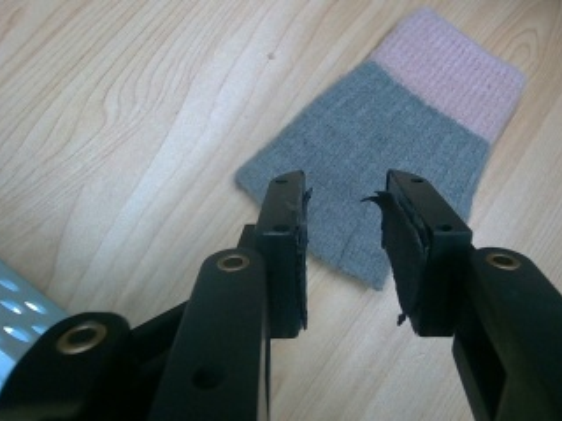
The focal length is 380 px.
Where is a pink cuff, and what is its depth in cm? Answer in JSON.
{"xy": [462, 81], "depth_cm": 22.9}
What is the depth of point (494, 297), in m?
0.065
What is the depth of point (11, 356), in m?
0.102
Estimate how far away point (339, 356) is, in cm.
18.2
